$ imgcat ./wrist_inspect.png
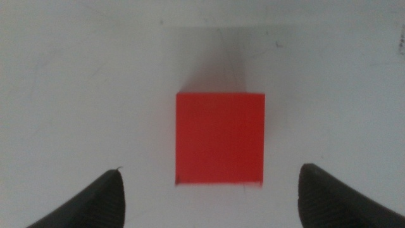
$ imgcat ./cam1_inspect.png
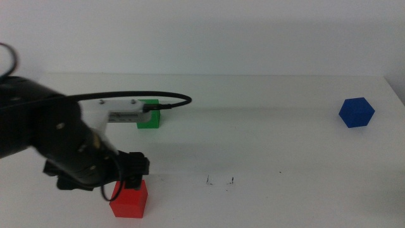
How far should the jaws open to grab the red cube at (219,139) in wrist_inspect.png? 0.047 meters
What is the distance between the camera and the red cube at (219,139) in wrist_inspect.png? 0.150 meters
